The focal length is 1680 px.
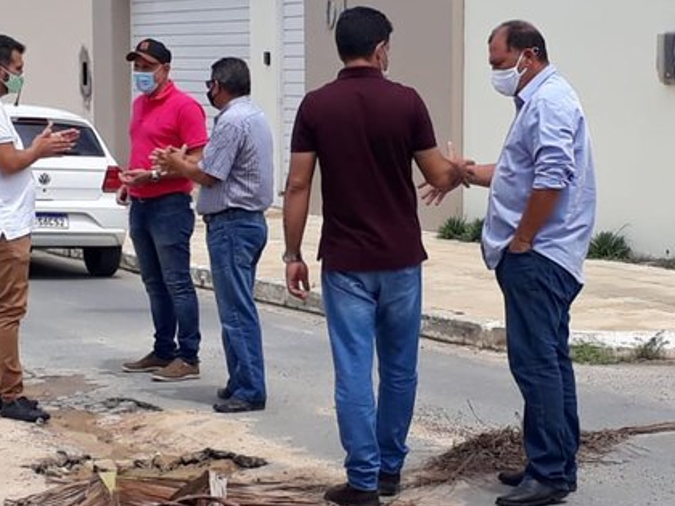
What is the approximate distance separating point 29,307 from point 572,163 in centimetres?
749

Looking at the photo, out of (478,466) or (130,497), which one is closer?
(130,497)

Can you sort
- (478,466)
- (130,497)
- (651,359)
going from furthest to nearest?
(651,359) → (478,466) → (130,497)

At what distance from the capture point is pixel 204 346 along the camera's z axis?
11.5 m

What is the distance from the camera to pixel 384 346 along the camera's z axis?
7.08 meters

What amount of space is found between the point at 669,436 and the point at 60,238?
7.85m

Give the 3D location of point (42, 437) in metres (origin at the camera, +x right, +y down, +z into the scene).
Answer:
(-1.48, 0.93, 8.38)

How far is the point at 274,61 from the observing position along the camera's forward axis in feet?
72.4

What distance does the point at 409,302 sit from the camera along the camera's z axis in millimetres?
6982

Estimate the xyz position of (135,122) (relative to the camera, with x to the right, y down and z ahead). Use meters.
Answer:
(-1.22, -0.79, 10.12)

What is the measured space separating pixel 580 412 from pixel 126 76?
1755 cm

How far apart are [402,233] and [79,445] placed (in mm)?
2305

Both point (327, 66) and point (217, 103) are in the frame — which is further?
point (327, 66)

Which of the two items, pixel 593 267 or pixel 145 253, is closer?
pixel 145 253

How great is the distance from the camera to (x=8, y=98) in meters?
28.2

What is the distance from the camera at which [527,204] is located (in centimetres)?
690

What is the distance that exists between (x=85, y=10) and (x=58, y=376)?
17.5 m

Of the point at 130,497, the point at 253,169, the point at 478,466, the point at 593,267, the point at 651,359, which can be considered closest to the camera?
the point at 130,497

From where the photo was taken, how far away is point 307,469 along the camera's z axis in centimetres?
775

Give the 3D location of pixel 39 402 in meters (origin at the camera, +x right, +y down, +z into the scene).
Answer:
(-1.69, 0.85, 9.43)

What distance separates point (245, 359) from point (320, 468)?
147cm

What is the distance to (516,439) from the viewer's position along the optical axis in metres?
7.94

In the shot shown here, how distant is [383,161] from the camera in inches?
269
